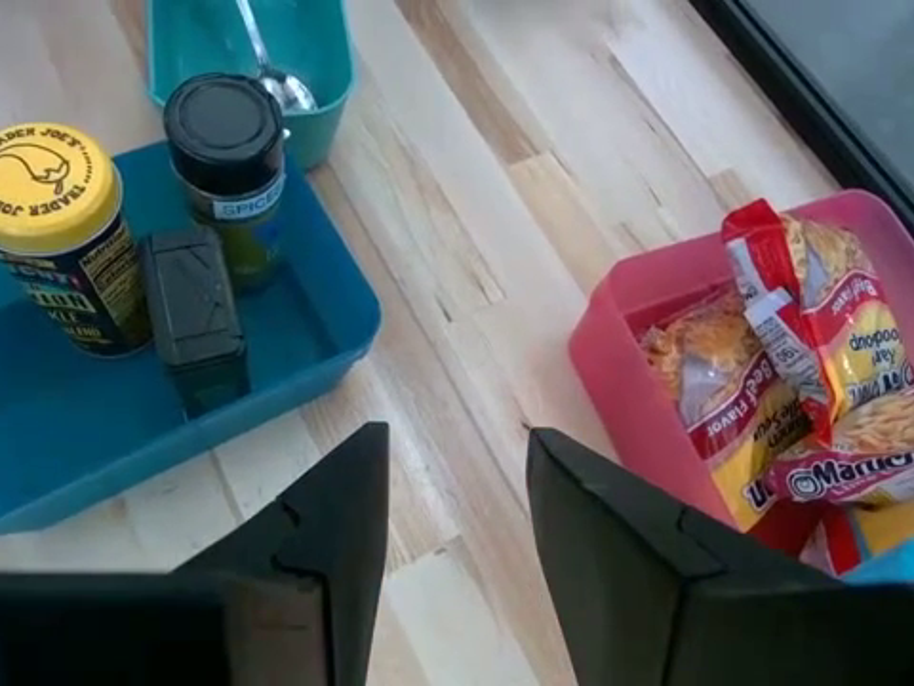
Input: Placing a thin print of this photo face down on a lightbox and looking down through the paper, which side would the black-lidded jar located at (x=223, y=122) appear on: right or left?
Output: right
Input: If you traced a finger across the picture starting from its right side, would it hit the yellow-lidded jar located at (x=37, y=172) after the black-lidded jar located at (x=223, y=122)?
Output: yes
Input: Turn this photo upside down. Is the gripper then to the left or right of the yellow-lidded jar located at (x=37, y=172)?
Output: left
